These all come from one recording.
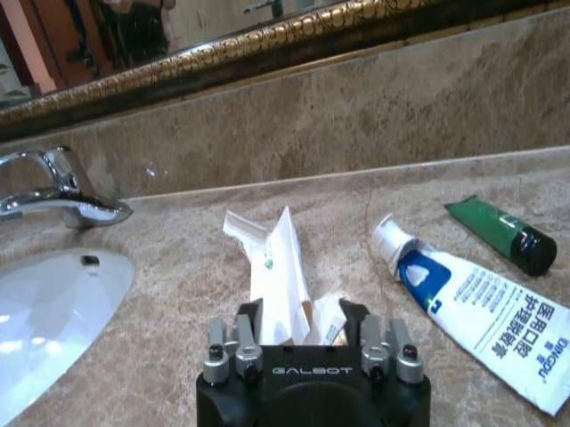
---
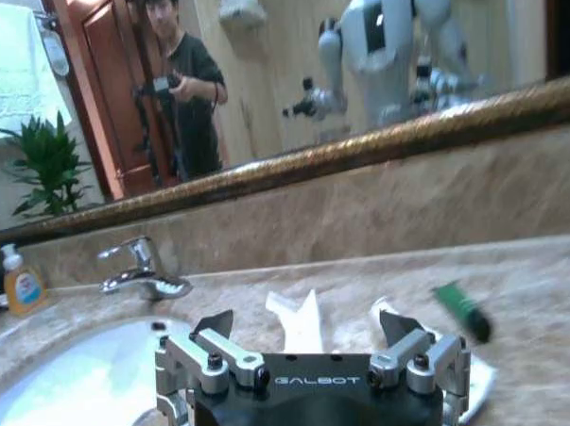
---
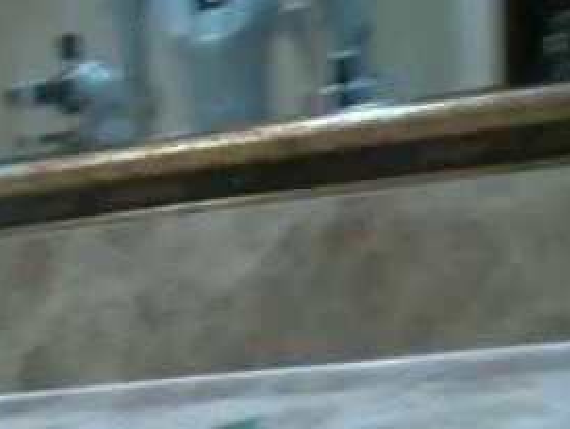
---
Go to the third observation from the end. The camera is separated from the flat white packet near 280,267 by 10 in.
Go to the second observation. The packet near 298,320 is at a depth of 18 in.
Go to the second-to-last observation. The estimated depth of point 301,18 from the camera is 108 in.
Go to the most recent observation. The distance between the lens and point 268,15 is 54 in.
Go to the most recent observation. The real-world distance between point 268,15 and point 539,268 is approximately 34 in.
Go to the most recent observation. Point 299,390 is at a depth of 24 in.
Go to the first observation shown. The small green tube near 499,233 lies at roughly 10 in from the camera.
